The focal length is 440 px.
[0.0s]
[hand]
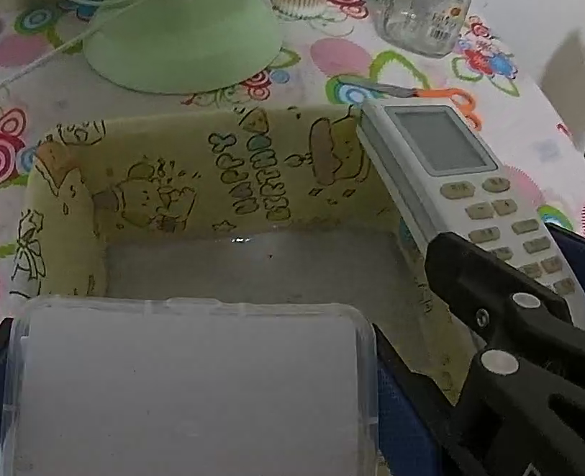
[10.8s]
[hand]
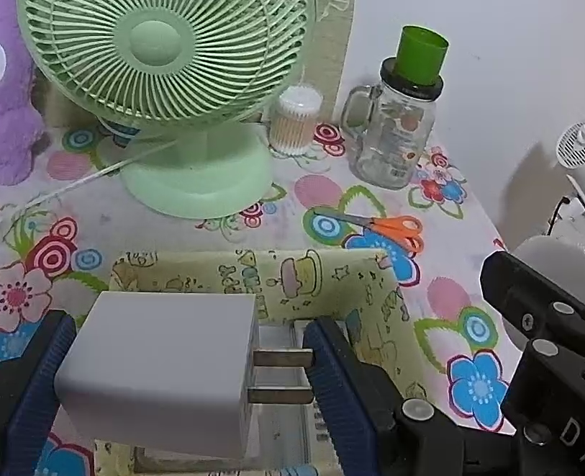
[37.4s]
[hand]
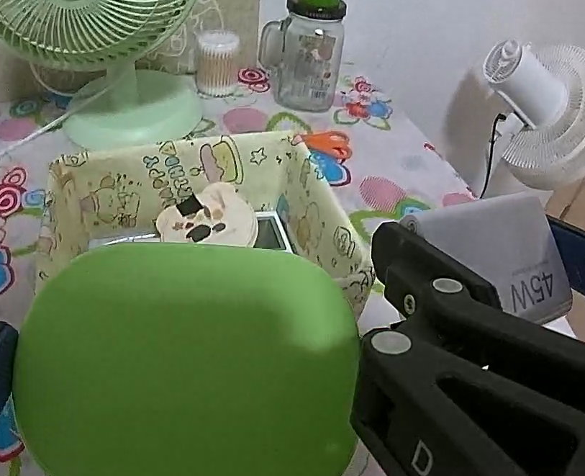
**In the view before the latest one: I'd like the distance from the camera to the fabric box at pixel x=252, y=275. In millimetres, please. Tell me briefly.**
I'd estimate 310 mm.

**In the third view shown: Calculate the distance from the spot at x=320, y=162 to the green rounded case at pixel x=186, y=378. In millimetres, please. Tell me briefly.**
Around 404 mm.

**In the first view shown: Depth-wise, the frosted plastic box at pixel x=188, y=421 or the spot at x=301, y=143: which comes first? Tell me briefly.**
That's the frosted plastic box at pixel x=188, y=421.

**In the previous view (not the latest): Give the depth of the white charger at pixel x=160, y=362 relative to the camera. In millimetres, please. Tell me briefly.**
95 mm or so.

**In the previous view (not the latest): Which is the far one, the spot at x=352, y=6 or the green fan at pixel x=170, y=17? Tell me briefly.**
The spot at x=352, y=6 is further away.

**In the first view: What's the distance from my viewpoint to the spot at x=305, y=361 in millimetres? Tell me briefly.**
Roughly 95 mm from the viewpoint.

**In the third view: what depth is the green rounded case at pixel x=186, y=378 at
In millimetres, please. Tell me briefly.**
Roughly 99 mm.

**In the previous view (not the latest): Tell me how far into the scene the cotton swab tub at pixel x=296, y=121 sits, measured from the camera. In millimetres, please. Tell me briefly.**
It's roughly 501 mm from the lens.

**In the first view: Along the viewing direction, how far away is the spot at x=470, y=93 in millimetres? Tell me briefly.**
That's 367 mm.

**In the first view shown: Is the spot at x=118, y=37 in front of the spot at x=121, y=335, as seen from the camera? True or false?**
false

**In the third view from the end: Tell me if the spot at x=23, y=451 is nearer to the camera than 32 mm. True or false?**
false

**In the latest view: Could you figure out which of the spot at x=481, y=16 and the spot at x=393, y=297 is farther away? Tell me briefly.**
It would be the spot at x=481, y=16.

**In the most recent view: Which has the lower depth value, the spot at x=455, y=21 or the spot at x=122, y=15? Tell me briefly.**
The spot at x=122, y=15 is in front.

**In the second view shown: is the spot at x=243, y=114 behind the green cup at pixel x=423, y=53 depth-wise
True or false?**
false

